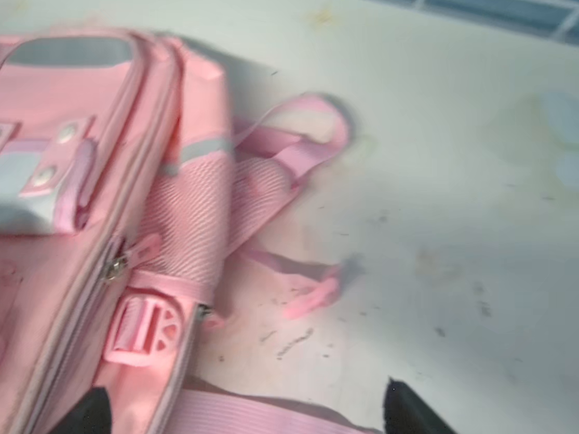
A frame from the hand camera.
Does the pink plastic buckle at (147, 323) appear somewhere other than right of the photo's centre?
yes
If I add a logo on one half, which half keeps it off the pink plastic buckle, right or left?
right
